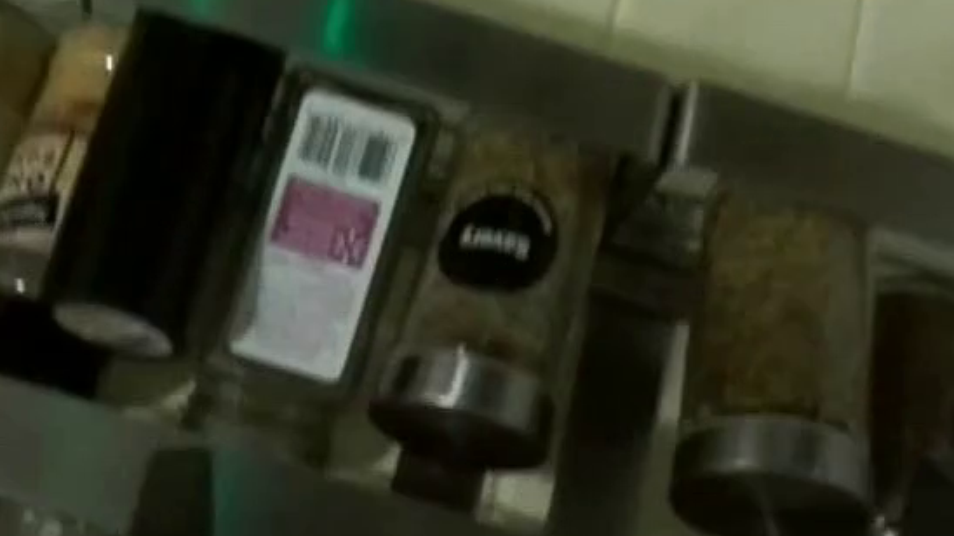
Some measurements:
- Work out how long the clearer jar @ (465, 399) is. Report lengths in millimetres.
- Around 84 mm, longest side.
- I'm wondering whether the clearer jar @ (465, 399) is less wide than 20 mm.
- nope
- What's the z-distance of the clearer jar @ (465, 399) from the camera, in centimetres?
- Its depth is about 29.3 cm.
